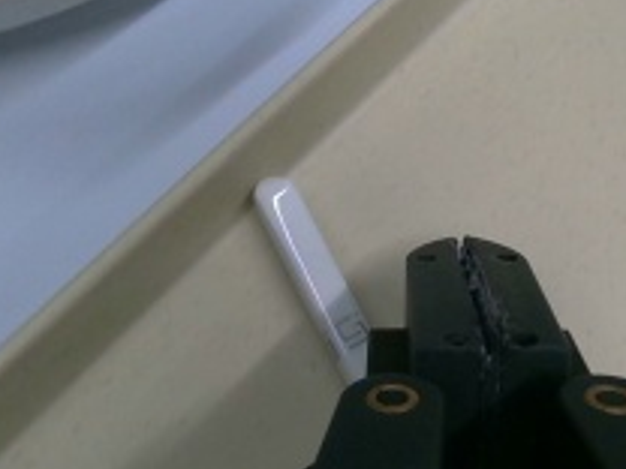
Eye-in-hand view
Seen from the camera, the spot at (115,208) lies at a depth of 5 inches.
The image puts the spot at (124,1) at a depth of 6 inches.
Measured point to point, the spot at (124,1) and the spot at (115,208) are 2 inches apart.
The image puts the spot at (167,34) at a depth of 6 inches.
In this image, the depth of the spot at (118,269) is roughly 4 inches.
